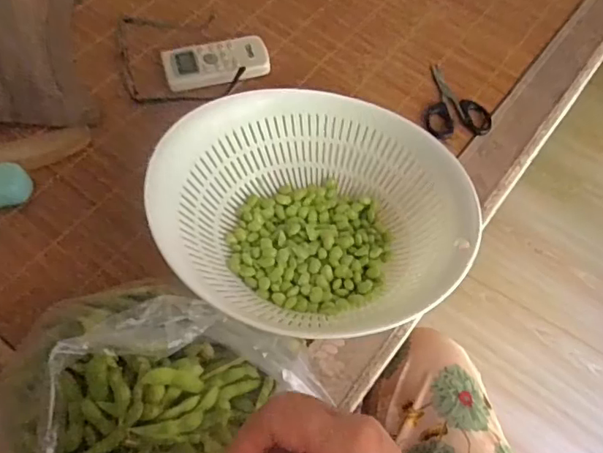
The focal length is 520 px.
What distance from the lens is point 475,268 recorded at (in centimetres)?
106.9

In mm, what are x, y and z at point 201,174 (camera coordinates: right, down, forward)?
(-94, -48, 520)

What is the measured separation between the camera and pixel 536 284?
3.481ft

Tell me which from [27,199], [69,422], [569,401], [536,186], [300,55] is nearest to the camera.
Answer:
[69,422]

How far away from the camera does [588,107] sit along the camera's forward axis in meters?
1.28

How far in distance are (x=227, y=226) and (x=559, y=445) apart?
0.77 meters

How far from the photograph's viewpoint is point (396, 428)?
0.51 metres

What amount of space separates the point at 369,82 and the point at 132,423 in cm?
47.2

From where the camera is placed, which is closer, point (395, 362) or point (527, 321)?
point (395, 362)

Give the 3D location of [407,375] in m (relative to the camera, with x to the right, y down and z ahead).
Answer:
(0.111, 0.154, 0.525)

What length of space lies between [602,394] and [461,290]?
0.33m

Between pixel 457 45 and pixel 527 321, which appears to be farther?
pixel 527 321

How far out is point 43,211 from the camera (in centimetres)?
57.3

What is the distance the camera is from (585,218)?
1.11m

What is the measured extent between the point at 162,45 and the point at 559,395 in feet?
2.93

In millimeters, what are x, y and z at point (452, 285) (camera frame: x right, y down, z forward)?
(125, 49, 419)

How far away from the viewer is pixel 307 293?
1.577 feet

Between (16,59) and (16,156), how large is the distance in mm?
110

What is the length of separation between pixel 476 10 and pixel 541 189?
549mm

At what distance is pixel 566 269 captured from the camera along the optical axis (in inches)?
42.29

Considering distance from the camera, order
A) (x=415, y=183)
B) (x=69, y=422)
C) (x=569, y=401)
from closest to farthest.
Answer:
(x=69, y=422), (x=415, y=183), (x=569, y=401)

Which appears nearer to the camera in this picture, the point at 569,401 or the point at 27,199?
the point at 27,199

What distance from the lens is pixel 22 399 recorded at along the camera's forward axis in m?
0.42
